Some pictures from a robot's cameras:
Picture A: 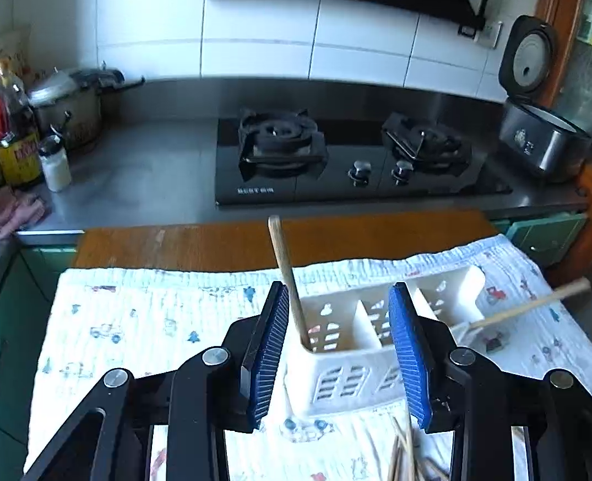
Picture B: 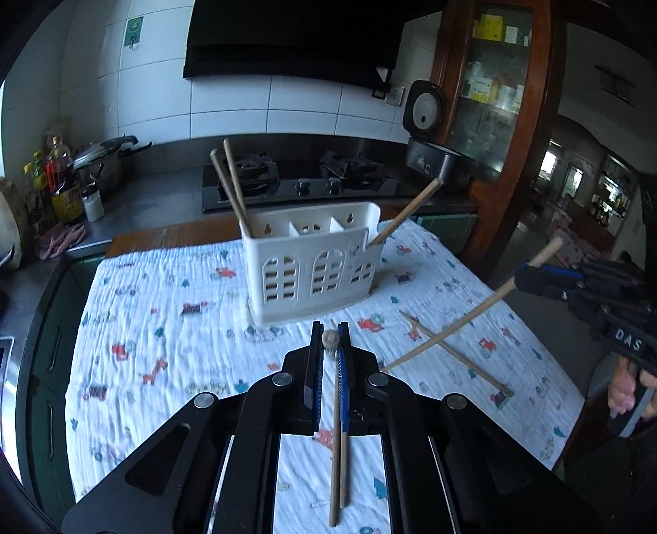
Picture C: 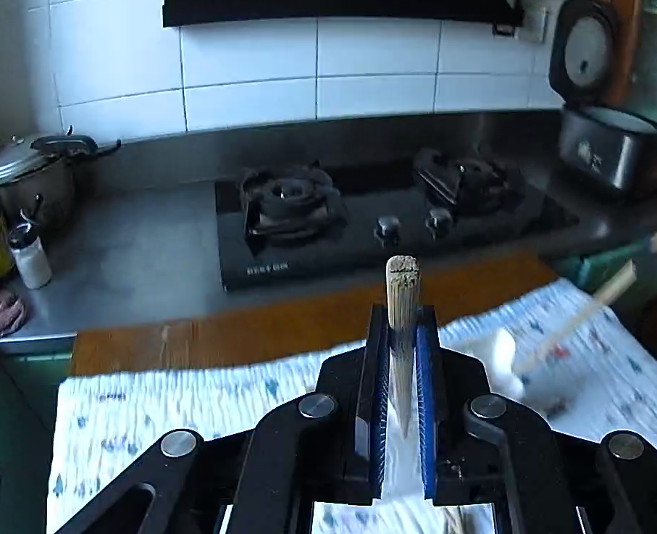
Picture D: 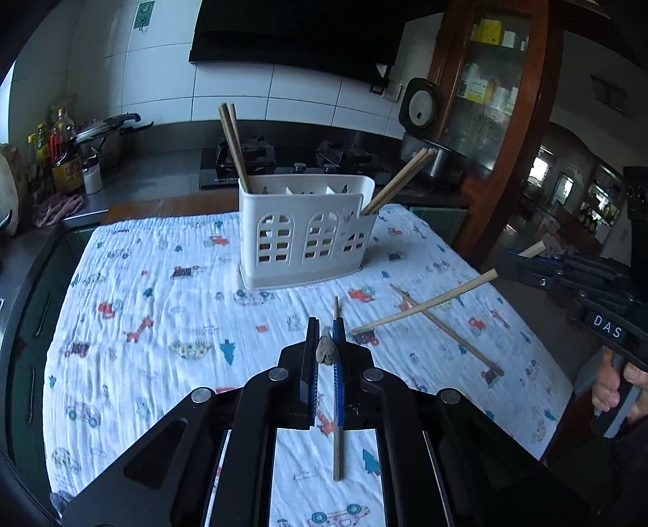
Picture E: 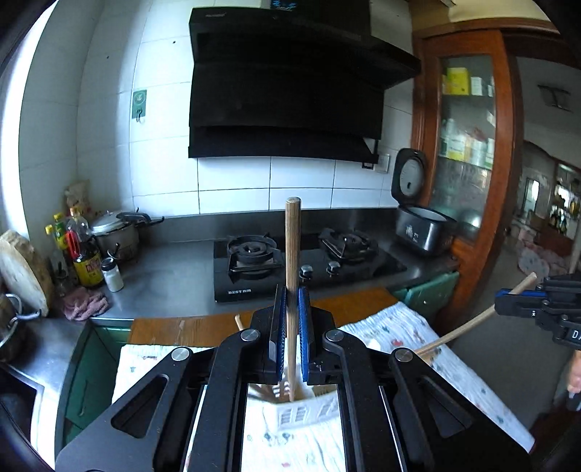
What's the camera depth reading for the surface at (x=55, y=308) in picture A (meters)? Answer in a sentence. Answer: The distance from the camera to the surface at (x=55, y=308) in picture A is 0.391 meters.
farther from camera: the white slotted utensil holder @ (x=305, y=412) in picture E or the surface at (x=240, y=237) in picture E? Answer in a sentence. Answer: Given the white slotted utensil holder @ (x=305, y=412) in picture E and the surface at (x=240, y=237) in picture E, the farther one from the lens is the surface at (x=240, y=237) in picture E.
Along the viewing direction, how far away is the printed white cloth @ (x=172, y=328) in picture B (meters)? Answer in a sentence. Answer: The range from the camera to the printed white cloth @ (x=172, y=328) in picture B is 0.306 meters.
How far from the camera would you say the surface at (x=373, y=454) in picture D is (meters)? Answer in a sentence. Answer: Along the camera's viewing axis, the surface at (x=373, y=454) in picture D is 0.191 meters out.
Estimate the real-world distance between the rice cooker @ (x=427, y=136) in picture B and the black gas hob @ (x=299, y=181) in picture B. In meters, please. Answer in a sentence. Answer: The Euclidean distance from the rice cooker @ (x=427, y=136) in picture B to the black gas hob @ (x=299, y=181) in picture B measures 0.792 meters.
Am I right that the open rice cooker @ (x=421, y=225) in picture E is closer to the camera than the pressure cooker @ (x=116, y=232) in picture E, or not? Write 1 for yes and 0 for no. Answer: 0
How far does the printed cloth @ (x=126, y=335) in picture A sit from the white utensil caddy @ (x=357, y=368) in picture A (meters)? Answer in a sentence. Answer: The actual distance between the white utensil caddy @ (x=357, y=368) in picture A and the printed cloth @ (x=126, y=335) in picture A is close to 0.292 meters.
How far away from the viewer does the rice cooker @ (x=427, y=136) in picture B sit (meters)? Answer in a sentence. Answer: The z-distance from the camera to the rice cooker @ (x=427, y=136) in picture B is 1.114 meters.
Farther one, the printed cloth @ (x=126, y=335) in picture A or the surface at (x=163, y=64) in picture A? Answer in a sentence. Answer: Of the pair the printed cloth @ (x=126, y=335) in picture A and the surface at (x=163, y=64) in picture A, the one farther out is the surface at (x=163, y=64) in picture A.
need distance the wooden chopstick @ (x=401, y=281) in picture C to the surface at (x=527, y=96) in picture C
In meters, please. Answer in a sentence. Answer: In the real scene, the wooden chopstick @ (x=401, y=281) in picture C and the surface at (x=527, y=96) in picture C are separated by 1.338 meters, point to point.
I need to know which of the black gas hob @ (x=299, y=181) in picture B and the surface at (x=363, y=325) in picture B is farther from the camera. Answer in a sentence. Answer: Between the black gas hob @ (x=299, y=181) in picture B and the surface at (x=363, y=325) in picture B, the more distant from the lens is the black gas hob @ (x=299, y=181) in picture B.
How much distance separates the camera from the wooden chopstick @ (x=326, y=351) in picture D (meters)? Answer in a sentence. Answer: The depth of the wooden chopstick @ (x=326, y=351) in picture D is 0.117 meters.
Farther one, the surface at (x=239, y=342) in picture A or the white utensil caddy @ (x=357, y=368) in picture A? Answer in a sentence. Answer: For the surface at (x=239, y=342) in picture A versus the white utensil caddy @ (x=357, y=368) in picture A, the deeper object is the white utensil caddy @ (x=357, y=368) in picture A.
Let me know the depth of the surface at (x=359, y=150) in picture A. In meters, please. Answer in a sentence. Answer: The depth at the surface at (x=359, y=150) in picture A is 0.857 meters.
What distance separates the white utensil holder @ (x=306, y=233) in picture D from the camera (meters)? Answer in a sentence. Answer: The distance from the camera to the white utensil holder @ (x=306, y=233) in picture D is 0.313 meters.
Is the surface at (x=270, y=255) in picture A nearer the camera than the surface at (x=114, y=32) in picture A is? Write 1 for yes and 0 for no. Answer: 1
